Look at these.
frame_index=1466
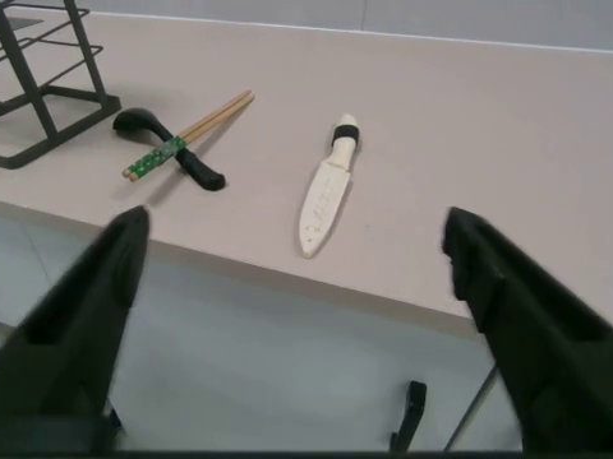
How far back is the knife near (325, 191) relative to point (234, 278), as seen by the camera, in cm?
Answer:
4.2 cm
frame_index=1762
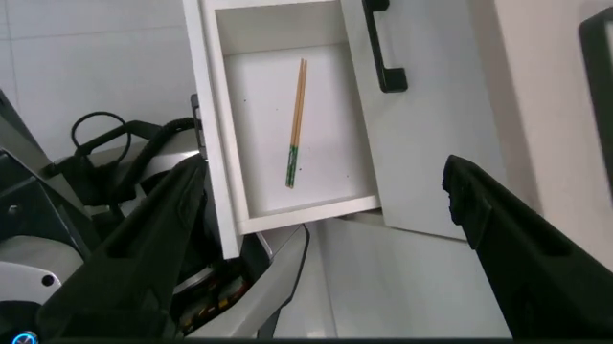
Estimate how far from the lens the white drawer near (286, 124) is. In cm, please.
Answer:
55.3 cm
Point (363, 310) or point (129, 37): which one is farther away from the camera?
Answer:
point (129, 37)
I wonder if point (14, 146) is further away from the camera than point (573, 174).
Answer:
yes
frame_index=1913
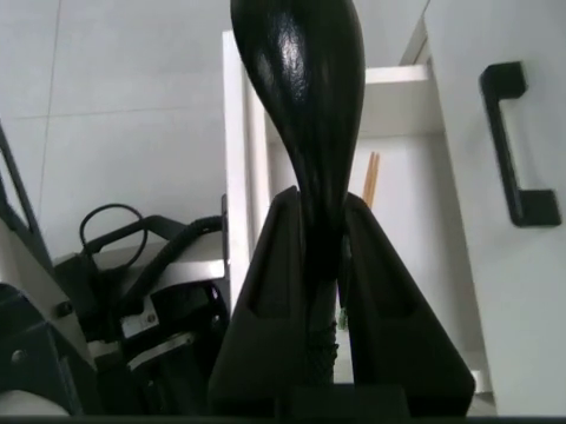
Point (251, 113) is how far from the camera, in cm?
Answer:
39.7 cm
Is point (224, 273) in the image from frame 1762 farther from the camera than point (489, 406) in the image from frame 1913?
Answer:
yes
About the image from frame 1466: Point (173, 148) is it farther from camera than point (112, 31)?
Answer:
no
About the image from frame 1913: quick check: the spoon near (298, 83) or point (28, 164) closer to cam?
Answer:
the spoon near (298, 83)
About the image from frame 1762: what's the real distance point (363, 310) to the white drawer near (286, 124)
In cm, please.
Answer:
35.0 cm
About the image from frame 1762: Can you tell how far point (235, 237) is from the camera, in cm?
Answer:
36.7 cm
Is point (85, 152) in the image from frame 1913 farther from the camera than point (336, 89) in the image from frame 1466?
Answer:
yes
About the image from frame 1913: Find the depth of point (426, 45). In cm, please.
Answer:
38.5 cm
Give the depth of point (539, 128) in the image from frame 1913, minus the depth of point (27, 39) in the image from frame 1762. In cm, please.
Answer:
-67.7 cm
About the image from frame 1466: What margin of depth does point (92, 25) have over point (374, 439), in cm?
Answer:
35.9 cm
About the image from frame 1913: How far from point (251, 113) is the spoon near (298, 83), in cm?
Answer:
31.7 cm
